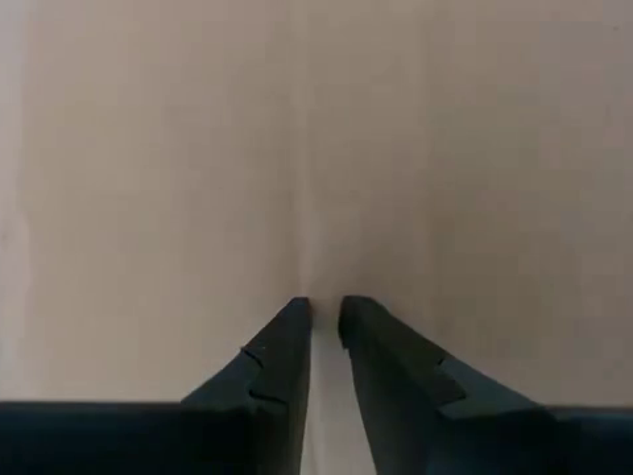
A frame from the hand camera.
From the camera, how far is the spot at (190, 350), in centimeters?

11.0 centimeters

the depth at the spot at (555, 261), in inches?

4.0 inches

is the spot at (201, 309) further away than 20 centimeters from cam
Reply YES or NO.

NO

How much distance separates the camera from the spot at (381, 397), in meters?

0.080 meters

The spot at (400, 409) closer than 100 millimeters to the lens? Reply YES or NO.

YES

